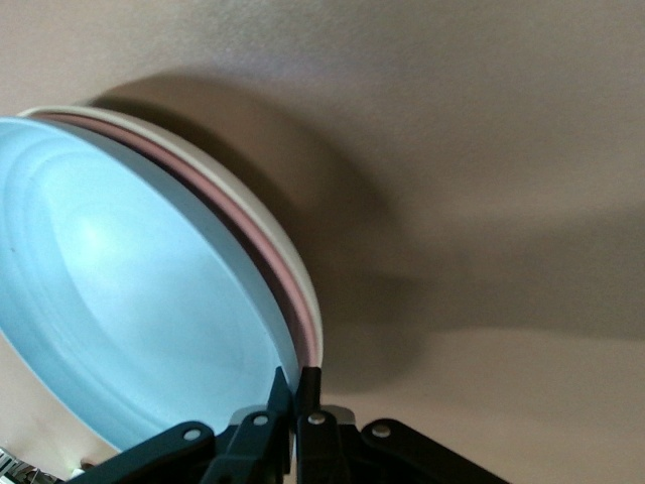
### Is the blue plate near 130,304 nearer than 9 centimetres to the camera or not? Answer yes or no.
No.

